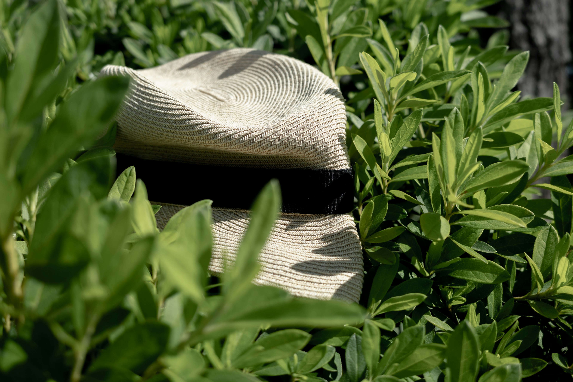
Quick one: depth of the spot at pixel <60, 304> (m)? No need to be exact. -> 0.27 m from the camera.
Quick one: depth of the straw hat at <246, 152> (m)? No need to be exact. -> 0.41 m from the camera.
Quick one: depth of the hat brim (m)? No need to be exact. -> 0.39 m from the camera.
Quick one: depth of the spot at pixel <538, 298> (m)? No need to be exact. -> 0.39 m from the camera.
